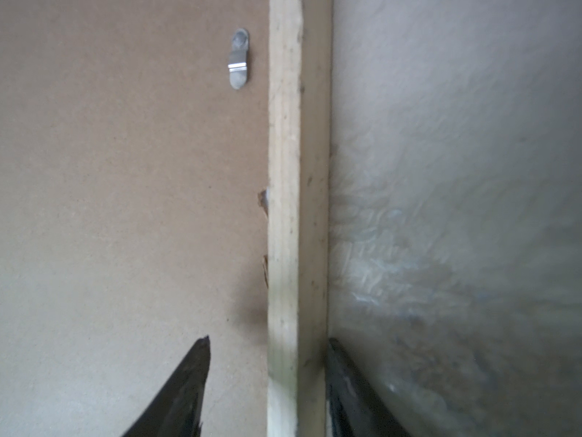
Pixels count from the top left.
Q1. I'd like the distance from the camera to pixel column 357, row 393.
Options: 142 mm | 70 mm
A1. 70 mm

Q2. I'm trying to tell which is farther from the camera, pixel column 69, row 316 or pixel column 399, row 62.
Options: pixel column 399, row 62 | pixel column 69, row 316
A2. pixel column 69, row 316

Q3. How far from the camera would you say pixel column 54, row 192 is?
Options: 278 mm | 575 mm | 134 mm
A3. 134 mm

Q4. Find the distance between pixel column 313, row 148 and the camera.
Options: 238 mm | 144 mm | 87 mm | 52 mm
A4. 87 mm

